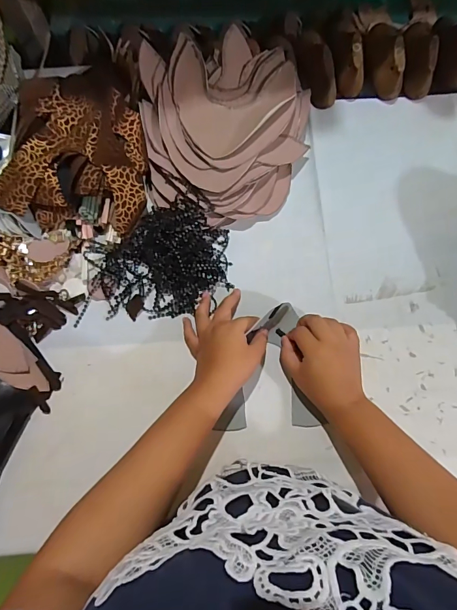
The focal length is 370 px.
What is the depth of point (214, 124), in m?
0.489
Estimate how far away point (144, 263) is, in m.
0.476
